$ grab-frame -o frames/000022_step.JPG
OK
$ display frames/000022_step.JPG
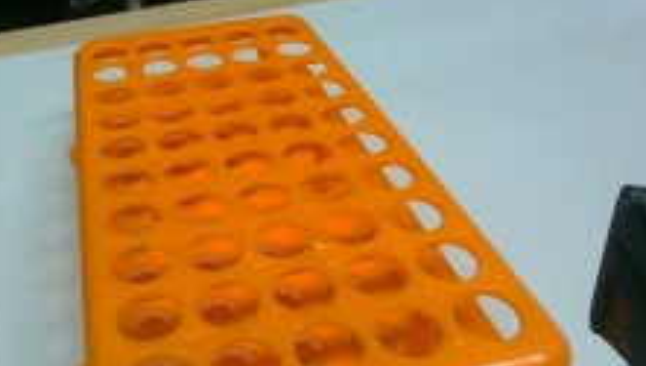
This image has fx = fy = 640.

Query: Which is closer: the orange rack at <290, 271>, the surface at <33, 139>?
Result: The orange rack at <290, 271> sits closer.
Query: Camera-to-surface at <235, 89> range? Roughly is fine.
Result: 285 mm.
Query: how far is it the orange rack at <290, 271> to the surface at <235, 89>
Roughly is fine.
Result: It comes to 118 mm.
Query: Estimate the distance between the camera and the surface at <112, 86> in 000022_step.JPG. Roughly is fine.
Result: 284 mm or so.
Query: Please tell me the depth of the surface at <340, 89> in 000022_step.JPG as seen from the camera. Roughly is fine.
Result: 297 mm or so.
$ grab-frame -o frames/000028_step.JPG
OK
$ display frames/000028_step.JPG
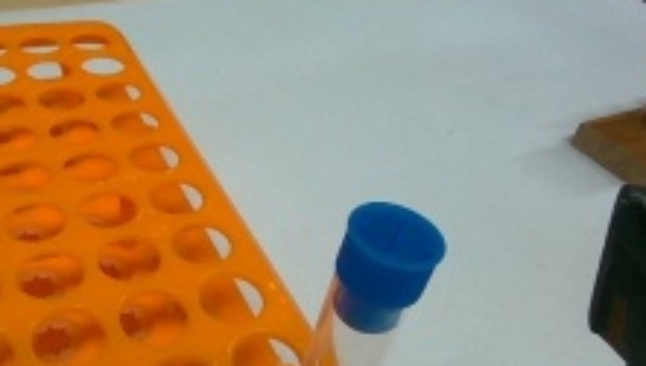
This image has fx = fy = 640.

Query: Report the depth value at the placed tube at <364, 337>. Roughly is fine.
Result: It's about 119 mm away.
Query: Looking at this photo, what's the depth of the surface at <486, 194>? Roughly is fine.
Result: About 331 mm.
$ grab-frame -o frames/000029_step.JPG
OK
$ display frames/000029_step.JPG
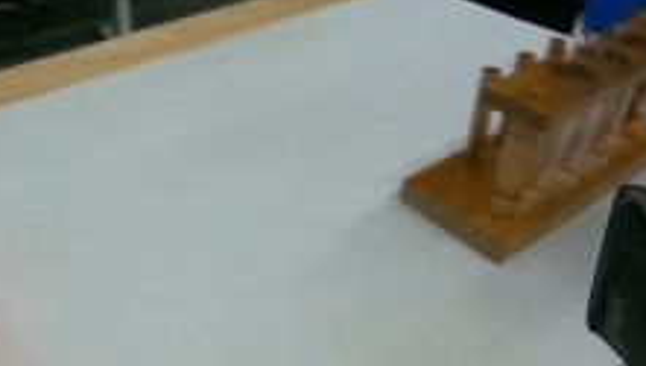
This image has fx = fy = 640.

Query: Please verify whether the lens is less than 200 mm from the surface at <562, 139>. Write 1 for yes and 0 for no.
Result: 0
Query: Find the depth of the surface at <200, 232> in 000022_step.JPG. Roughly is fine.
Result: Estimated at 205 mm.
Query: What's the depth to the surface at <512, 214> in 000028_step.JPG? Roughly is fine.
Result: The camera is 322 mm from the surface at <512, 214> in 000028_step.JPG.
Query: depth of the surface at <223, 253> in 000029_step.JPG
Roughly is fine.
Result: Roughly 321 mm from the viewpoint.
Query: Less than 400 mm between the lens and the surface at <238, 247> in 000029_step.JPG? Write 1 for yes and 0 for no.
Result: 1
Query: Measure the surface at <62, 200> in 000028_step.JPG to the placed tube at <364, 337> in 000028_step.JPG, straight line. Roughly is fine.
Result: Best guess: 117 mm.
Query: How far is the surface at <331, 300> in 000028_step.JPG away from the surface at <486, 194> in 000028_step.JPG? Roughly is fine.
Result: 227 mm or so.
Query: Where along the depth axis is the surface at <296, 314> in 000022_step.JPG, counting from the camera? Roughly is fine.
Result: Around 180 mm.
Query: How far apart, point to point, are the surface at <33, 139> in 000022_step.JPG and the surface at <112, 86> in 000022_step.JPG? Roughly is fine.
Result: approx 83 mm
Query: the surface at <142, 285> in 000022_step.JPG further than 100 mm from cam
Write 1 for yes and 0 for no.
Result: 1
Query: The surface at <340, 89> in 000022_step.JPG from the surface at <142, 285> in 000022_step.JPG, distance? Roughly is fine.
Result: My estimate is 148 mm.
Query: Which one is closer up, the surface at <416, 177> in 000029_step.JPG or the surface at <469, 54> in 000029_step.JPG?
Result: Should be the surface at <416, 177> in 000029_step.JPG.
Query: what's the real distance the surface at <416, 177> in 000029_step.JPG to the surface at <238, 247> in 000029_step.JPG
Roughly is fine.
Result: Around 109 mm, point to point.
